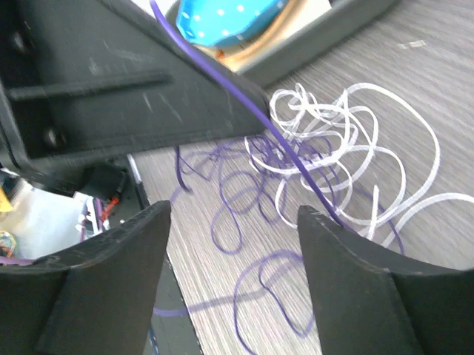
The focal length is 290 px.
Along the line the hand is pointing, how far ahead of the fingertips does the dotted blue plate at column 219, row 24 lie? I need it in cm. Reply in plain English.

That'd be 32.5 centimetres.

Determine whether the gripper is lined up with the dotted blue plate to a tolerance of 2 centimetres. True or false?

False

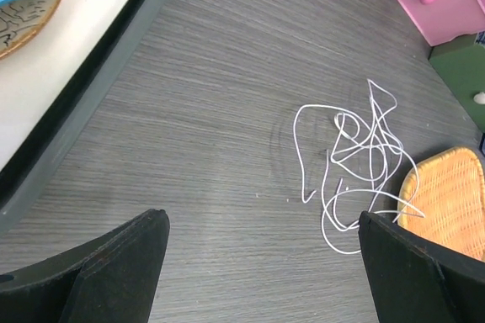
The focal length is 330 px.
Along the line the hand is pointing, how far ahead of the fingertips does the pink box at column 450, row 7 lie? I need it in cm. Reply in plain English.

That'd be 31.2 centimetres.

